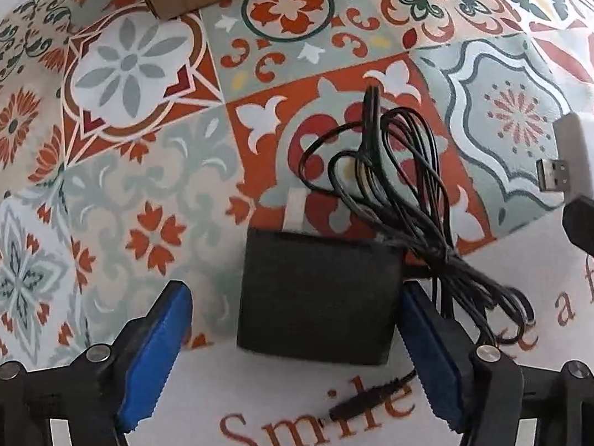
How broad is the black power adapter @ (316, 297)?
approximately 2.0 inches
